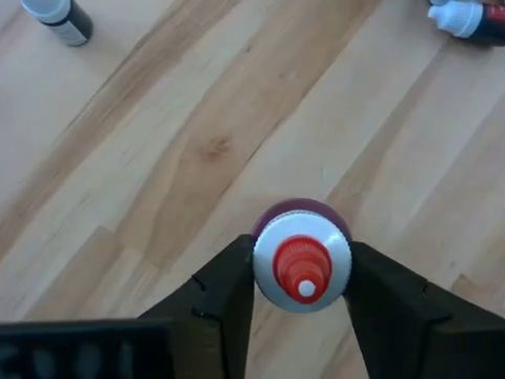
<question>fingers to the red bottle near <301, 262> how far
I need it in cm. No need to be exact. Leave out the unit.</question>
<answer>2</answer>
